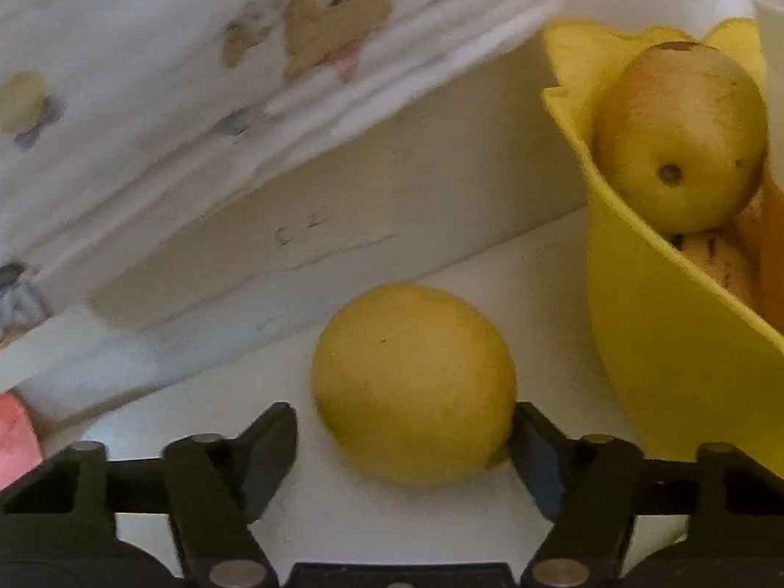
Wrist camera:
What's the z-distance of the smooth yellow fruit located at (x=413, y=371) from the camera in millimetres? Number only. 119
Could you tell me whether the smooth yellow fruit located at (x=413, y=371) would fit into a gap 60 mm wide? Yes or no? yes
